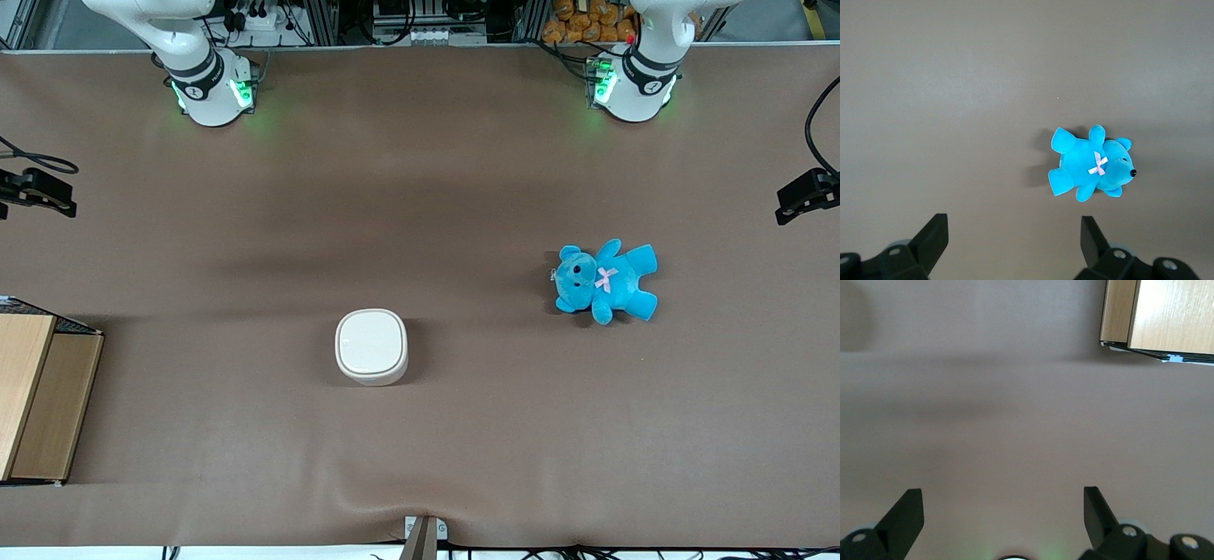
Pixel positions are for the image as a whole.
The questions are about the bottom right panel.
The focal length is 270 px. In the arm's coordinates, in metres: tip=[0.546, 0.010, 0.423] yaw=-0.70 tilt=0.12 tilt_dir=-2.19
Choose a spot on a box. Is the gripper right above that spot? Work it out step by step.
Box: at (1178, 284)
Spot straight below the gripper: (1016, 367)
Offset right in the image ≈ 0.238 m
Offset up in the image ≈ 0.139 m
Image right, in the arm's axes = (cos(yaw), sin(yaw)) = (cos(-0.70), sin(-0.70)) = (0.765, -0.644)
Image up, in the arm's axes = (-sin(yaw), cos(yaw)) = (0.644, 0.765)
Move = offset right × image right + offset up × image up = 0.238 × (0.765, -0.644) + 0.139 × (0.644, 0.765) = (0.272, -0.047) m
New position = tip + move = (0.546, 0.010) + (0.272, -0.047) = (0.818, -0.037) m
Length of the move = √(0.272² + (-0.047)²) = 0.276 m
Lined up (within 0.02 m)? 0.276 ≥ 0.02, so no
